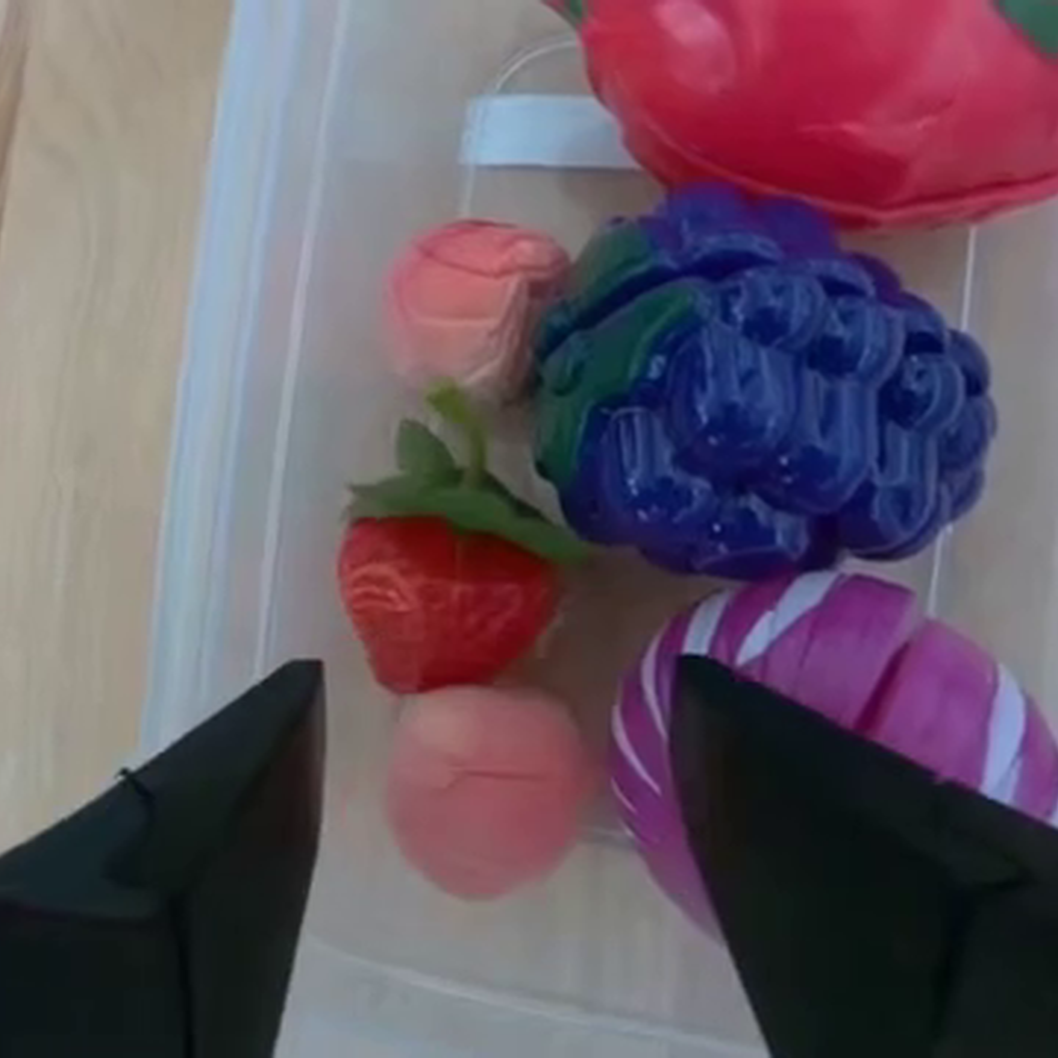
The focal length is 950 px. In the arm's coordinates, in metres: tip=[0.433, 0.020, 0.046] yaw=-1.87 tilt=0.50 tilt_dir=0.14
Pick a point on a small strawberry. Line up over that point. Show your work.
Small strawberry: pixel (454, 553)
Where the gripper would land: (516, 681)
Gap right in the picture ≈ -0.008 m
Gap up in the picture ≈ 0.018 m
Picture right, in the arm's axes = (cos(yaw), sin(yaw)) = (cos(-1.87), sin(-1.87)) = (-0.295, -0.956)
Picture up, in the arm's axes = (-sin(yaw), cos(yaw)) = (0.956, -0.295)
Move = gap right × picture right + gap up × picture up = -0.008 × (-0.295, -0.956) + 0.018 × (0.956, -0.295) = (0.020, 0.002) m
Goal = tip + move = (0.433, 0.020) + (0.020, 0.002) = (0.453, 0.022) m
Length of the move = √(0.020² + 0.002²) = 0.02010 m
Already lined up (within 0.02 m)? 0.02010 ≥ 0.02, so no
